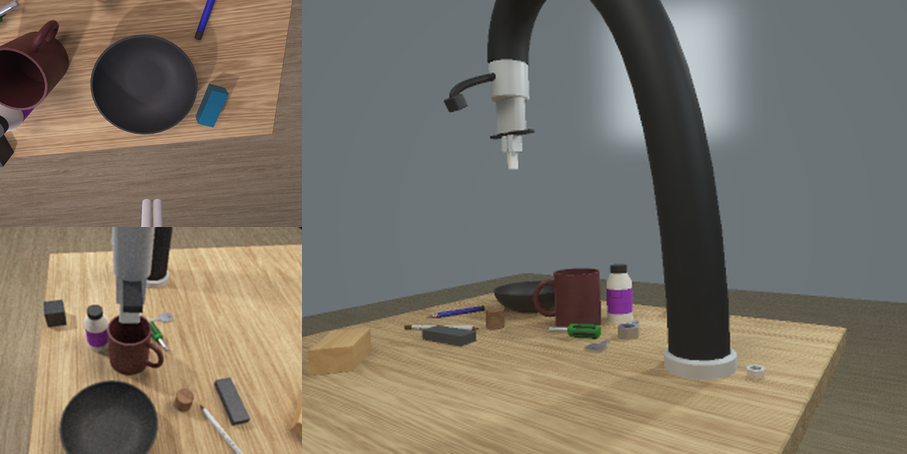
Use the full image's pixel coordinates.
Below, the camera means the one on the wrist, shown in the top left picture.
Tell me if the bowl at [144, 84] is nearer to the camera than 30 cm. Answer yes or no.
no
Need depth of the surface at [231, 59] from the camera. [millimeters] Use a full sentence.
The surface at [231, 59] lies at roughly 388 mm from the camera.
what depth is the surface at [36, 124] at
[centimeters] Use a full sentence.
The surface at [36, 124] has a depth from the camera of 44.2 cm.
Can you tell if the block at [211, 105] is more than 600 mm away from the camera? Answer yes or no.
no
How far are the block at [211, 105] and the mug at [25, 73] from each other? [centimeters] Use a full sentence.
The real-world distance between the block at [211, 105] and the mug at [25, 73] is approximately 29.4 cm.
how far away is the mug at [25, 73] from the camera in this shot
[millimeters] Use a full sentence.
From where the picture was taken, the mug at [25, 73] is about 392 mm away.
